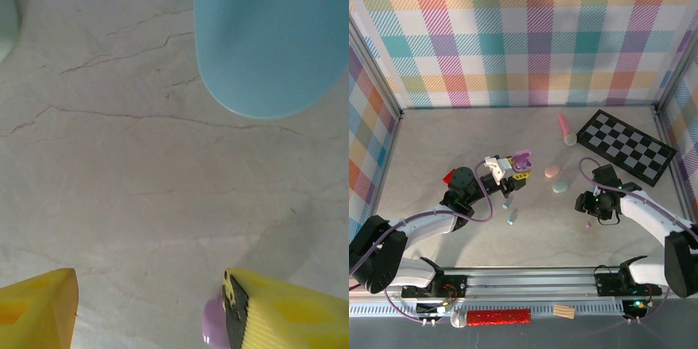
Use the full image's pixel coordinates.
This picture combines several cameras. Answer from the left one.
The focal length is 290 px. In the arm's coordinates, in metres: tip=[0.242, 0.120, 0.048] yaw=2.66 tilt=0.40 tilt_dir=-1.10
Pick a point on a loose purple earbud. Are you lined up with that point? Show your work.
Loose purple earbud: at (214, 324)
Where the gripper would land: (176, 235)
Offset right in the image ≈ 0.019 m
Offset up in the image ≈ -0.036 m
Image right, in the arm's axes = (cos(yaw), sin(yaw)) = (cos(2.66), sin(2.66)) = (-0.886, 0.463)
Image up, in the arm's axes = (-sin(yaw), cos(yaw)) = (-0.463, -0.886)
Move = offset right × image right + offset up × image up = 0.019 × (-0.886, 0.463) + (-0.036) × (-0.463, -0.886) = (0.000, 0.041) m
Goal = tip + move = (0.242, 0.120) + (0.000, 0.041) = (0.242, 0.161) m
Length of the move = √(0.000² + 0.041²) = 0.041 m
Lined up (within 0.02 m)? 0.041 ≥ 0.02, so no
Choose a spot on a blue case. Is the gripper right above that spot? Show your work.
Blue case: at (272, 51)
Where the gripper would land: (176, 235)
Offset right in the image ≈ 0.032 m
Offset up in the image ≈ 0.070 m
Image right, in the arm's axes = (cos(yaw), sin(yaw)) = (cos(2.66), sin(2.66)) = (-0.886, 0.463)
Image up, in the arm's axes = (-sin(yaw), cos(yaw)) = (-0.463, -0.886)
Move = offset right × image right + offset up × image up = 0.032 × (-0.886, 0.463) + 0.070 × (-0.463, -0.886) = (-0.061, -0.047) m
Goal = tip + move = (0.242, 0.120) + (-0.061, -0.047) = (0.181, 0.073) m
Length of the move = √((-0.061)² + (-0.047)²) = 0.077 m
Lined up (within 0.02 m)? 0.077 ≥ 0.02, so no
